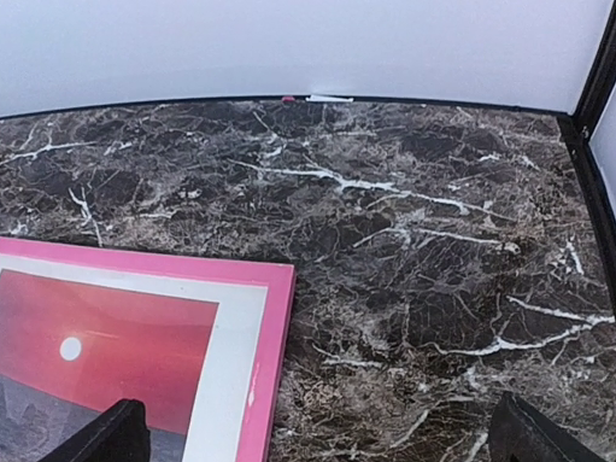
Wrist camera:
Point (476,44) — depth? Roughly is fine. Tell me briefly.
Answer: Estimated at 18 inches.
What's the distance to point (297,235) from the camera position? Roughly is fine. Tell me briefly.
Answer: Maybe 16 inches.
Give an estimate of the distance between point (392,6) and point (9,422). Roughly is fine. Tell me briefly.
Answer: I'd say 25 inches.
